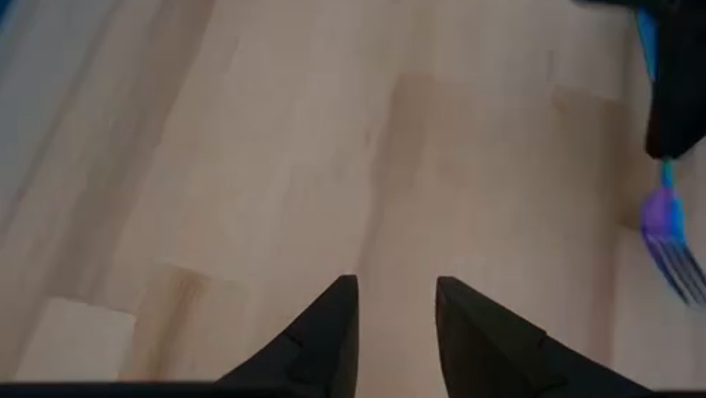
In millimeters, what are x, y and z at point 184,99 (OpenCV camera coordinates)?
(-89, -52, 249)

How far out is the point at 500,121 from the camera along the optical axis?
270 millimetres

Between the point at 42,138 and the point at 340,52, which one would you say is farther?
the point at 340,52

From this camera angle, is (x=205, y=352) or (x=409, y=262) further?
(x=409, y=262)

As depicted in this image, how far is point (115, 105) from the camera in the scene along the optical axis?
0.243 m

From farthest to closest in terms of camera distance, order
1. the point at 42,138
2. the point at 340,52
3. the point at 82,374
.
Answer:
the point at 340,52, the point at 42,138, the point at 82,374

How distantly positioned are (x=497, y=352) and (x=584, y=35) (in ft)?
0.952

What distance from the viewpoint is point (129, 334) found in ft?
0.688

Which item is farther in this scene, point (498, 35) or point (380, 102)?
point (498, 35)

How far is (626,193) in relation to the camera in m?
0.265

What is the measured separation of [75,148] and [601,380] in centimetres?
24.8

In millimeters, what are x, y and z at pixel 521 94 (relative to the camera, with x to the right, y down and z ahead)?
(101, -62, 277)

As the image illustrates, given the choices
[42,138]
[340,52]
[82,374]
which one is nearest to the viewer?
[82,374]

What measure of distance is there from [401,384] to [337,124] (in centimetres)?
13.8

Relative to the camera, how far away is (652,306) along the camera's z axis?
245 millimetres

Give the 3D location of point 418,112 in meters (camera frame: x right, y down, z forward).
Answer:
(0.037, -0.048, 0.265)

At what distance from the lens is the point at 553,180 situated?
0.859ft

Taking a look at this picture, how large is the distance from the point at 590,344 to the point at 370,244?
0.413 ft

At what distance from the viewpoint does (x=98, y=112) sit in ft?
0.790

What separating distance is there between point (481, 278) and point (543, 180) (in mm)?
70

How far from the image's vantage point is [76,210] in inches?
8.82

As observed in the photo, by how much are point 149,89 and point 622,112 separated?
274 mm

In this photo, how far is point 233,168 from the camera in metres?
0.240
